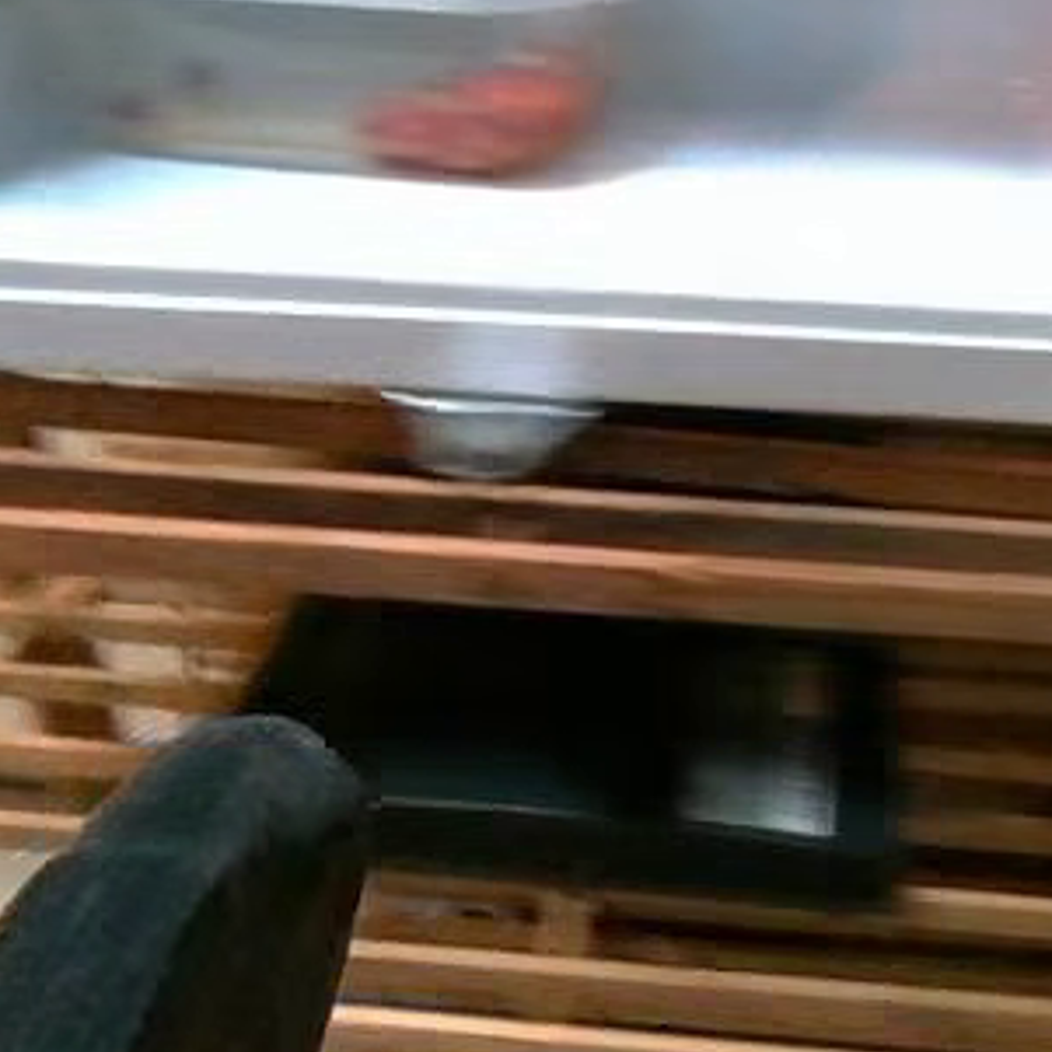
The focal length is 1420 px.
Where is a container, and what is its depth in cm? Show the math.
Location: (480, 71)
Edges: (43, 10), (614, 51)
Size in the image = sqrt((614 - 43)^2 + (51 - 10)^2) = 572 px
True size ≈ 18.2 cm
Depth = focal length * true size / size in the image = 1420 * 18.2 / 572 = 45.2 cm
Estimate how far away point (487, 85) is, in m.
0.423
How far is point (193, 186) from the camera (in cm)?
43.2
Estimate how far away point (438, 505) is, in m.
0.374
